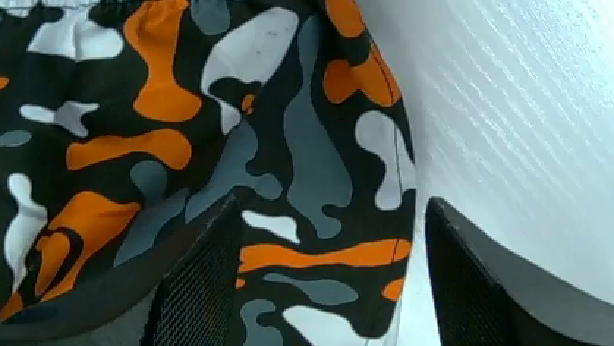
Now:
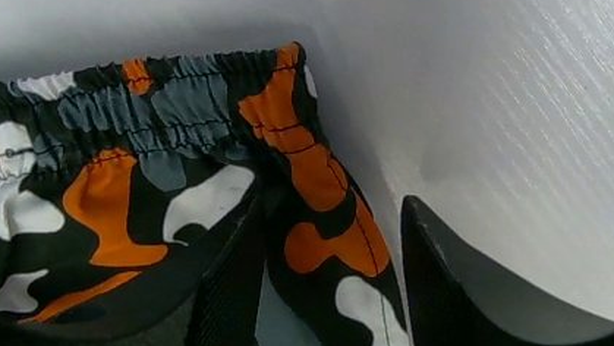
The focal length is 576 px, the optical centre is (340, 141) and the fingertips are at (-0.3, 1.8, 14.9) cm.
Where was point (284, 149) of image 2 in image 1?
out of view
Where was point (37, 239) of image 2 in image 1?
[96, 65]
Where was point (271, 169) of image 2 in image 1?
[308, 1]
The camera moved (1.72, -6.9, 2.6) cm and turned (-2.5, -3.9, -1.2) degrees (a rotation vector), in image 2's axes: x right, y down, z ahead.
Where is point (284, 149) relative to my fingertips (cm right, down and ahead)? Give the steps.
Match in image 1: out of view, so can't triangulate
Estimated depth ≈ 15.3 cm
Right of the camera = (x - centre x) · depth / focal length = (284 - 340) · 15.3 / 576 = -1.5 cm
Down from the camera = (y - centre y) · depth / focal length = (149 - 141) · 15.3 / 576 = 0.2 cm
From the fingertips = (right, down, depth) - fingertips = (-1.5, 0.2, 15.3) - (-0.3, 1.8, 14.9) = (-1.2, -1.6, 0.4) cm
Between the fingers? maybe
